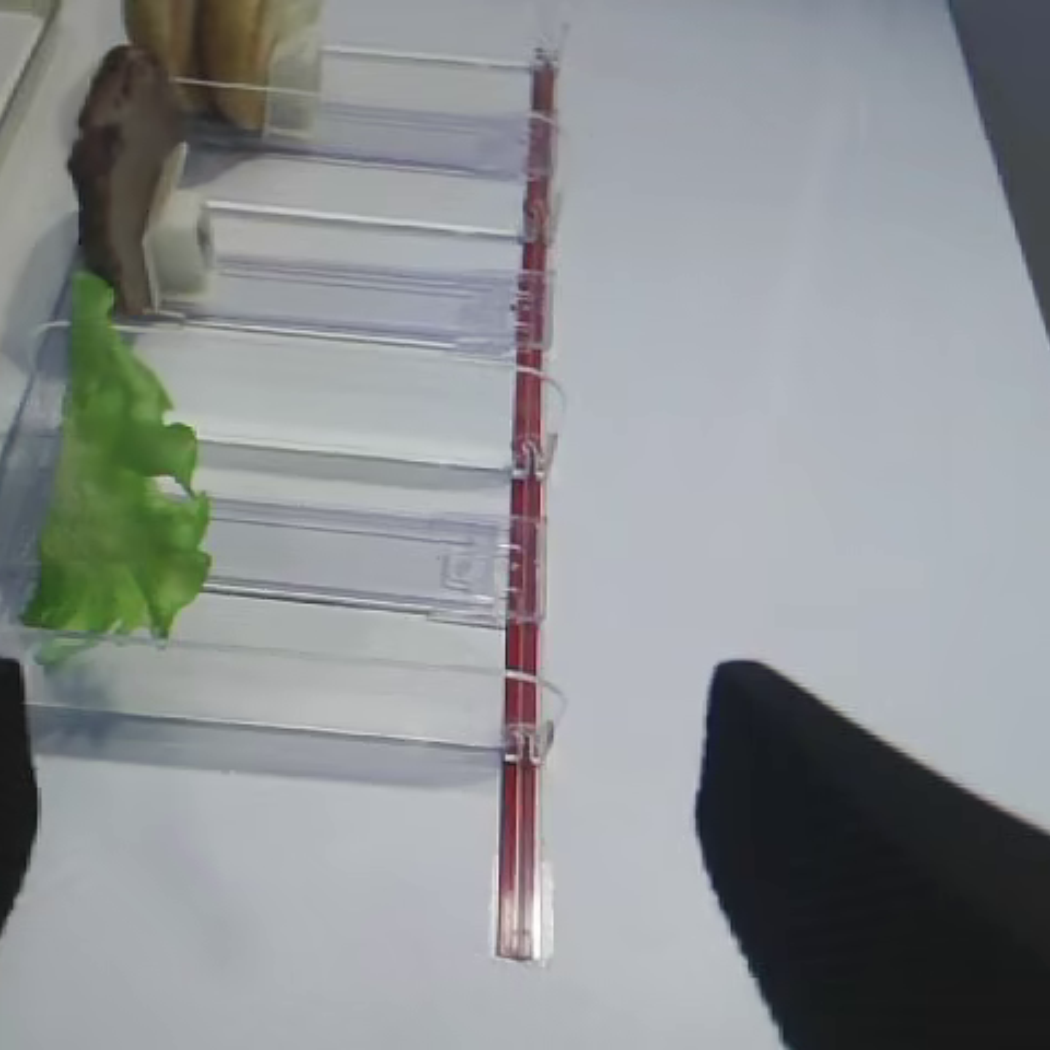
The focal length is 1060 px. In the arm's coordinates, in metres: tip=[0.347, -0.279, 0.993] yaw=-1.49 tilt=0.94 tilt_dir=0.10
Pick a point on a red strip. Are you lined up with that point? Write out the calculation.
Red strip: pixel (523, 504)
Spot straight below the gripper: (388, 1009)
Offset right in the image ≈ 0.049 m
Offset up in the image ≈ 0.160 m
Image right, in the arm's axes = (cos(yaw), sin(yaw)) = (cos(-1.49), sin(-1.49)) = (0.081, -0.997)
Image up, in the arm's axes = (-sin(yaw), cos(yaw)) = (0.997, 0.081)
Move = offset right × image right + offset up × image up = 0.049 × (0.081, -0.997) + 0.160 × (0.997, 0.081) = (0.163, -0.036) m
Target = tip + move = (0.347, -0.279) + (0.163, -0.036) = (0.510, -0.315) m
Distance to move = √(0.163² + (-0.036)²) = 0.167 m
Lined up (within 0.02 m)? 0.167 ≥ 0.02, so no
